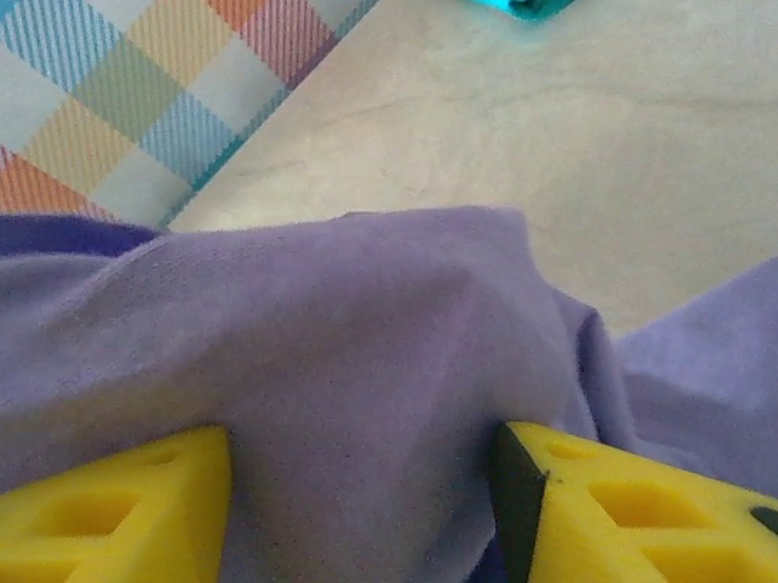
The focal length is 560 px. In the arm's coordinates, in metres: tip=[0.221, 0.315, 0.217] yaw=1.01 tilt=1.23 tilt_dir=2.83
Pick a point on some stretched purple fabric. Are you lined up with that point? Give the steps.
Stretched purple fabric: pixel (360, 347)
Where the gripper would land if it went straight down: (360, 453)
Error right in the picture ~ 0.008 m
Error up in the picture ~ 0.012 m
Picture right, in the arm's axes = (cos(yaw), sin(yaw)) = (cos(1.01), sin(1.01)) = (0.532, 0.847)
Picture up, in the arm's axes = (-sin(yaw), cos(yaw)) = (-0.847, 0.532)
Move = error right * picture right + error up * picture up = 0.008 * (0.532, 0.847) + 0.012 * (-0.847, 0.532) = (-0.006, 0.013) m
Target = tip + move = (0.221, 0.315) + (-0.006, 0.013) = (0.215, 0.328) m
Distance to move = sqrt((-0.006)**2 + 0.013**2) = 0.014 m
Lined up (within 0.02 m)? 0.014 < 0.02, so yes
